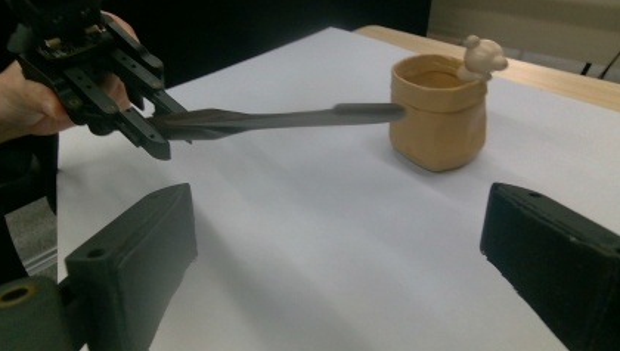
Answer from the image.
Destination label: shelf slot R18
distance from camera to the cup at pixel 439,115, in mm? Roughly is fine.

approx. 249 millimetres

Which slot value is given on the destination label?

The label gives slot R18.

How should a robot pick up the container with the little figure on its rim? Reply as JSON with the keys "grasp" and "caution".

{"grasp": "close the jaws gently around the sides of the body", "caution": "avoid pulling on the small figure and keep the container upright"}

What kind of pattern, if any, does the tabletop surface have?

Plain, no pattern

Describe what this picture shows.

A hand-held black gripper holds a long grey utensil over a white tabletop, with a small tan container behind it.

